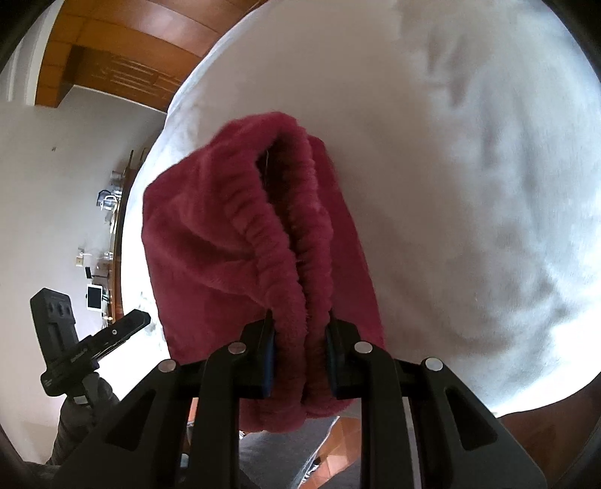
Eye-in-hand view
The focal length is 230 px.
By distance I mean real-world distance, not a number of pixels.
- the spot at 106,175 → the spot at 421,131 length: 380.0 centimetres
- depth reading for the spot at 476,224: 13.5 centimetres
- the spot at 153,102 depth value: 286.3 centimetres
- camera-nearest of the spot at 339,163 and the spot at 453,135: the spot at 453,135
